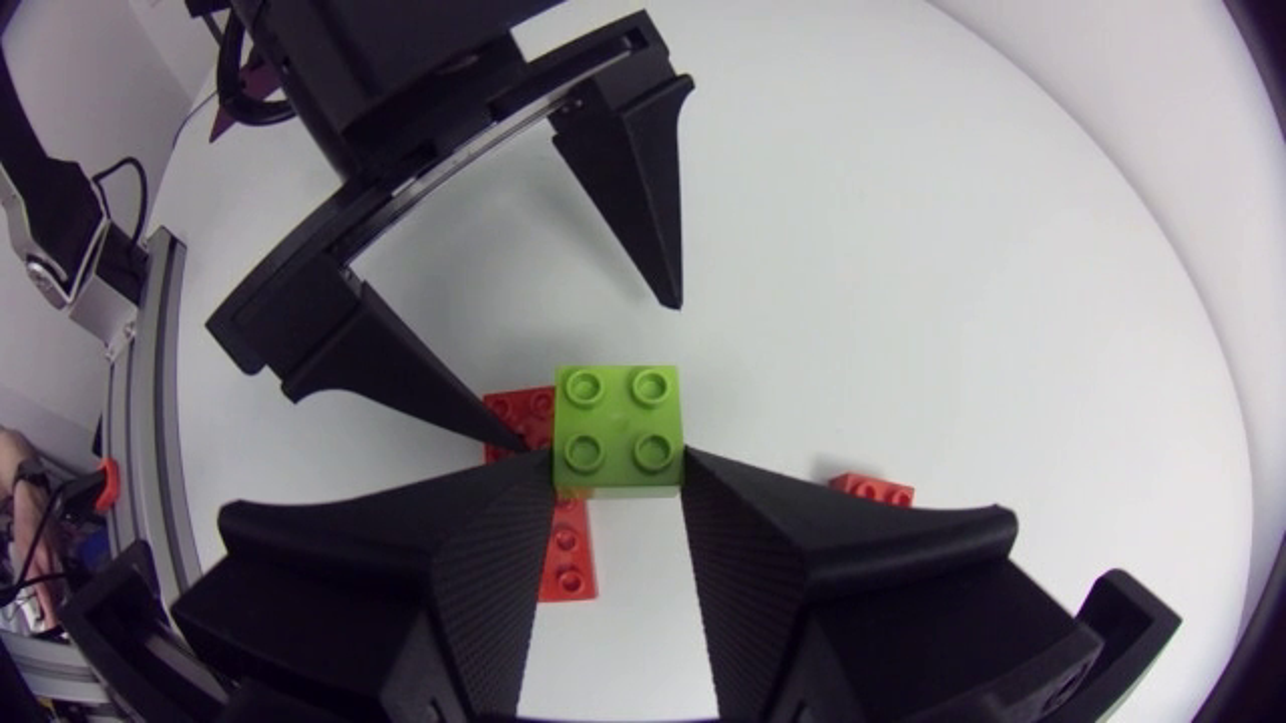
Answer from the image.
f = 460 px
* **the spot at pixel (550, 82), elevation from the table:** 0.105 metres.
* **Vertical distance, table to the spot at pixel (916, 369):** 0.000 metres.
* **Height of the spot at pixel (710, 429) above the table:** 0.000 metres.
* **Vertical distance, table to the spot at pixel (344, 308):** 0.103 metres.
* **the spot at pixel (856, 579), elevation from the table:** 0.133 metres.
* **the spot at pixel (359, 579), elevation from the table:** 0.137 metres.
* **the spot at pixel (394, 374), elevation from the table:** 0.086 metres.
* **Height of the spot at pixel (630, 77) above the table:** 0.102 metres.
